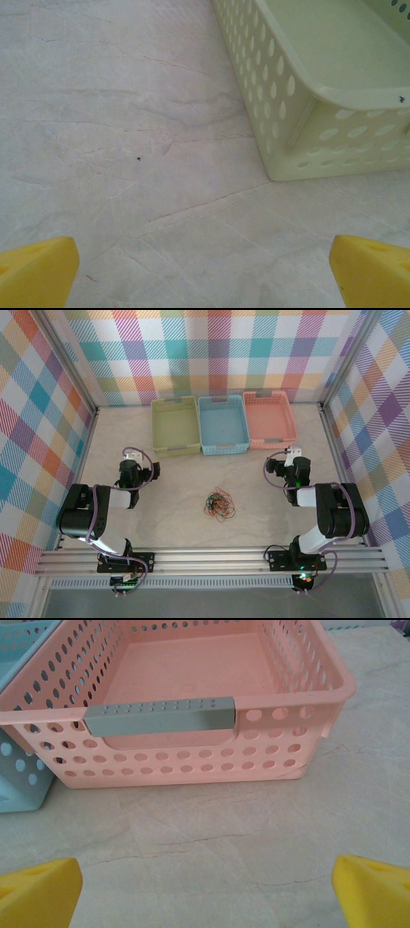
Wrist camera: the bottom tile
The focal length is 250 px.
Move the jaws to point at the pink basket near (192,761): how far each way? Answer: Left by 0.008 metres and up by 0.004 metres
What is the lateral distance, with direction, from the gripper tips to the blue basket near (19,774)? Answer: Left by 0.128 metres
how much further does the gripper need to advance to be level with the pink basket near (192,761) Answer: About 0.092 metres
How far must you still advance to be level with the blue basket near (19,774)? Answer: About 0.086 metres
